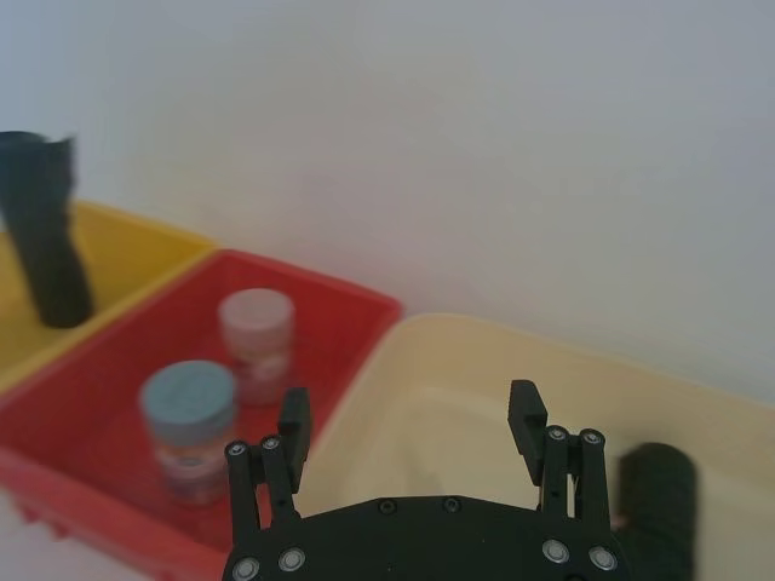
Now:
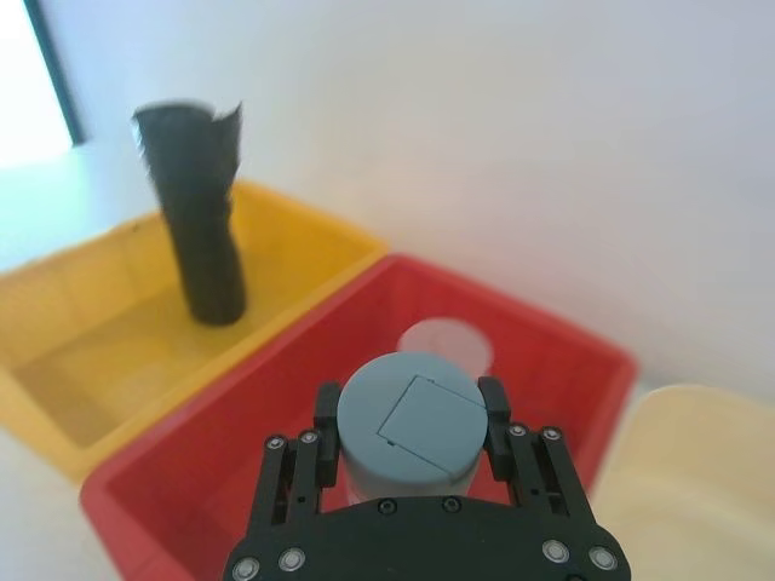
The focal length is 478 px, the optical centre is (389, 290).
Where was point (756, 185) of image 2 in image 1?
[374, 201]
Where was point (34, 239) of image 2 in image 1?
out of view
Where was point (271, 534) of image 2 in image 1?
on the gripper
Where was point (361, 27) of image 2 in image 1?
[93, 101]
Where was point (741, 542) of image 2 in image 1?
[389, 420]
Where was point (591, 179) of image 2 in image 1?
[285, 207]
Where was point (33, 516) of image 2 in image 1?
out of view
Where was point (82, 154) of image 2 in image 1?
out of view
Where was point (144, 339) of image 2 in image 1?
out of view
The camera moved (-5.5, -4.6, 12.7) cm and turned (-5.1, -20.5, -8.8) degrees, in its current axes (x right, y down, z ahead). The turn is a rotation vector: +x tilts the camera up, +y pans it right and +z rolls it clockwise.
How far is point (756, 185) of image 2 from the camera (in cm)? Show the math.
In image 1: (374, 201)
Lens distortion: small
Without the rotation = (374, 201) rotated by (5.1, 20.5, 8.8) degrees = (571, 161)
Parallax in x = 571 - 756 = -185 px
Pixels from centre = 571 - 389 = 182 px
Depth = (focal length · move right - pixels from centre · move ahead) / parallax = (478 · (-5.5) - 182 · 12.7) / (-185) = (-2629 - 2311.4) / (-185) = -4940.4 / (-185) = 26.7 cm
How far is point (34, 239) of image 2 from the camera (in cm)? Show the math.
In image 1: out of view, so can't triangulate
Estimated depth ≈ 41.5 cm
